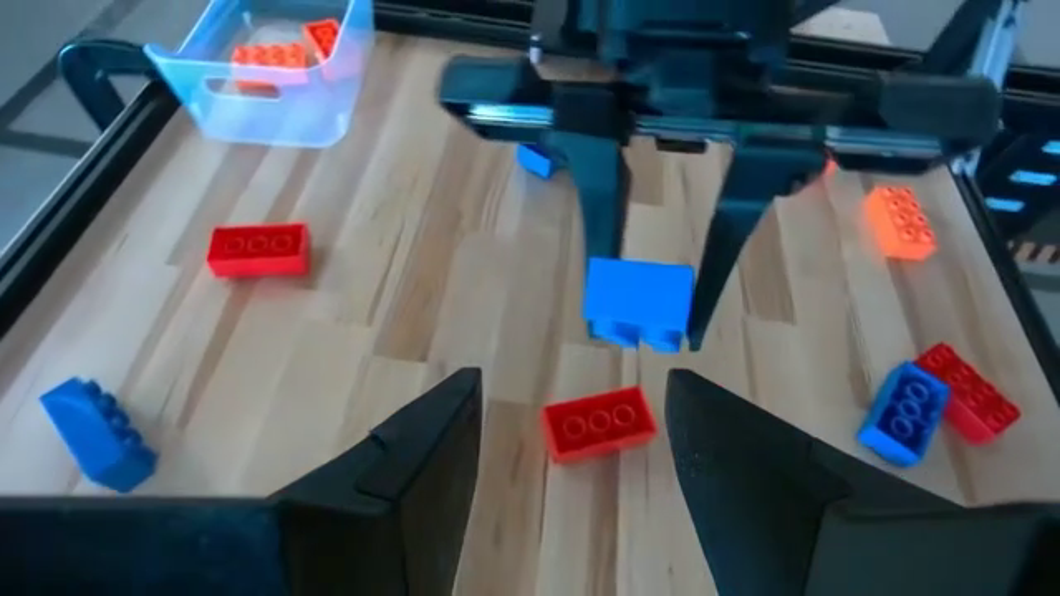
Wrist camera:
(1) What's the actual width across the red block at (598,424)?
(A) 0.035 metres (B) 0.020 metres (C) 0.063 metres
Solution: A
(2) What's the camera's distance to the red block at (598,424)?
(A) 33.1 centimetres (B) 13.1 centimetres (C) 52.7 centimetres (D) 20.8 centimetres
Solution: A
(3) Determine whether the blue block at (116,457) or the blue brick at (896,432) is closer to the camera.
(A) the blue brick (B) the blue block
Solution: B
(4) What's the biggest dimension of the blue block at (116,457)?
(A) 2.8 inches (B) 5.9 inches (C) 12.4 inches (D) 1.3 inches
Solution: A
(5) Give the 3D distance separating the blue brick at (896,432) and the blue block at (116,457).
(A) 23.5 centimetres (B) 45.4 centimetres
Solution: B
